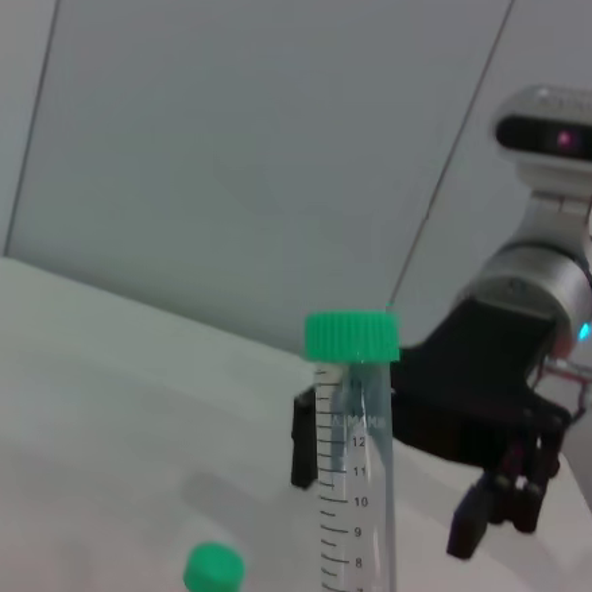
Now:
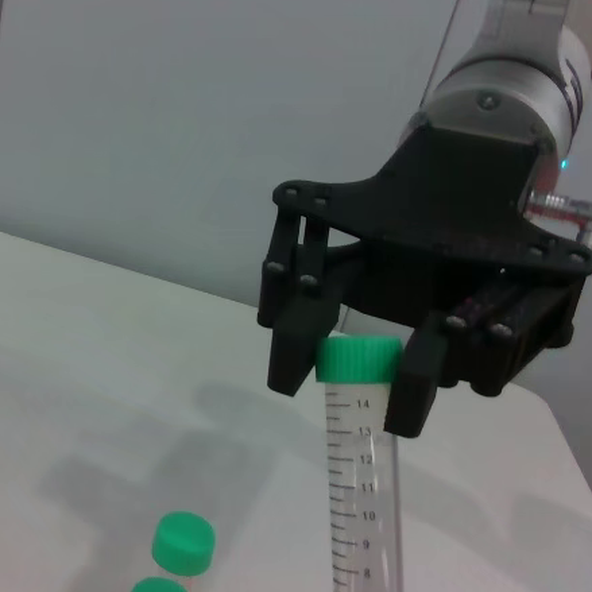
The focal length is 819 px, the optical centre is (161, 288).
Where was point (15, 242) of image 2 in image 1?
[48, 276]
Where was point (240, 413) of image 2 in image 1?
[261, 453]
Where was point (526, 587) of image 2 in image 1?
out of view
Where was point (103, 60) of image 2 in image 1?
[140, 107]
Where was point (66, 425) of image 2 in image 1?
[94, 457]
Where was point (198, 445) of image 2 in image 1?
[220, 482]
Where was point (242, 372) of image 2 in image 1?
[263, 413]
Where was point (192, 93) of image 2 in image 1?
[224, 142]
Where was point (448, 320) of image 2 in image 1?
moved
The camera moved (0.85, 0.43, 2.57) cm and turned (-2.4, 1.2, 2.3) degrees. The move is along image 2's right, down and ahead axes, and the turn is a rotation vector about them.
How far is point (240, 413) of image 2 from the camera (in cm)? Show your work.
Same point in image 1: (261, 453)
Lens distortion: small
Corrected for the turn = (261, 453) rotated by (2.4, -1.2, -2.3) degrees = (249, 413)
Parallax in x = 249 - 240 = 9 px, too small to triangulate
Depth ≈ 58.5 cm
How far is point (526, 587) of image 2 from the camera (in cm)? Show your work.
Same point in image 1: out of view, so can't triangulate
Depth ≈ 48.2 cm
